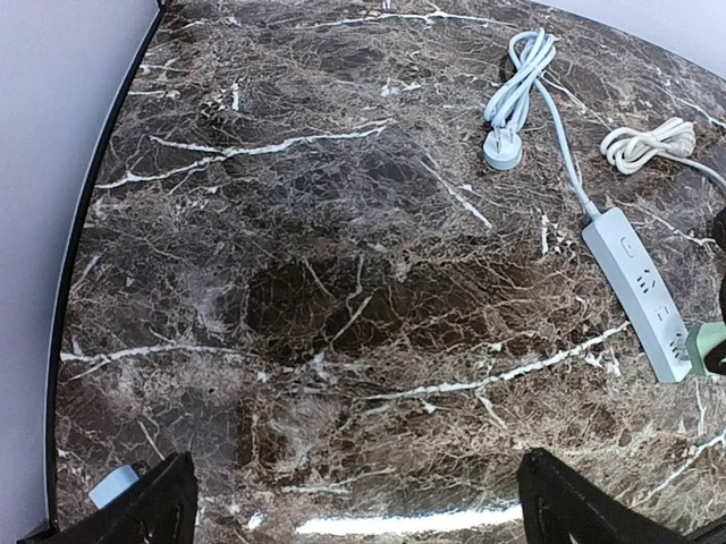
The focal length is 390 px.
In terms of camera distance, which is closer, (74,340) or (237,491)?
(237,491)

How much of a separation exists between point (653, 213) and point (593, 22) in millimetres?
347

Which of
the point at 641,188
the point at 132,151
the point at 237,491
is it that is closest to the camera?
the point at 237,491

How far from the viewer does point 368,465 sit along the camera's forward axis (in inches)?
10.15

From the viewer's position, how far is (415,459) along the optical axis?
26.0cm

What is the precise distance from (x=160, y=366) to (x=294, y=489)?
0.137 m

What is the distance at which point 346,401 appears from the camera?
27.1 centimetres

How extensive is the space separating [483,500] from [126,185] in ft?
1.335

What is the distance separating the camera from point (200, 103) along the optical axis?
343 mm

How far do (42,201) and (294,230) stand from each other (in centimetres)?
25.6

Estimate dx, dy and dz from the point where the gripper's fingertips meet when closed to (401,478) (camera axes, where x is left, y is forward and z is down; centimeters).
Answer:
(-3.2, 16.3, 9.6)

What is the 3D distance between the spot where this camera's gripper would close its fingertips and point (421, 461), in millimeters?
193

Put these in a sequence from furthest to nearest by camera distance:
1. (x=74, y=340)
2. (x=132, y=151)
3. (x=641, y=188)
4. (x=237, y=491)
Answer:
(x=641, y=188), (x=132, y=151), (x=74, y=340), (x=237, y=491)

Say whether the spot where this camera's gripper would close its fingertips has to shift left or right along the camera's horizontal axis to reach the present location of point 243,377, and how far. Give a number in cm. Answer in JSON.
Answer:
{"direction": "left", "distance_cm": 8.4}

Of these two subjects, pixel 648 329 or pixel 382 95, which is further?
pixel 382 95

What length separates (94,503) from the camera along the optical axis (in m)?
0.210

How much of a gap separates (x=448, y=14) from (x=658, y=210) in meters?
0.344

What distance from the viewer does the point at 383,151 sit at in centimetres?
33.4

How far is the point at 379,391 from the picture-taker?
0.901 ft

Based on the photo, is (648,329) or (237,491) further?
(648,329)

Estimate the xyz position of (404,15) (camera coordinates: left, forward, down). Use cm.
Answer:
(-6.1, 39.8, -31.2)

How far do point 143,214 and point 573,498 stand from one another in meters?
0.349

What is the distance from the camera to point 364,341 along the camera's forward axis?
285mm

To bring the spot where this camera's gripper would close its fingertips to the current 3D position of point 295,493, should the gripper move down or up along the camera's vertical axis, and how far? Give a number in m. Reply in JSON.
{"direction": "down", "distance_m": 0.105}

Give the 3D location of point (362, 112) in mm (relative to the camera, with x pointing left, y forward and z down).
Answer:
(-8, 346, -151)

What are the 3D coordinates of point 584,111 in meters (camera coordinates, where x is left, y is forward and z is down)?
(-0.269, 0.371, -0.188)

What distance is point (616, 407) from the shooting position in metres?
0.276
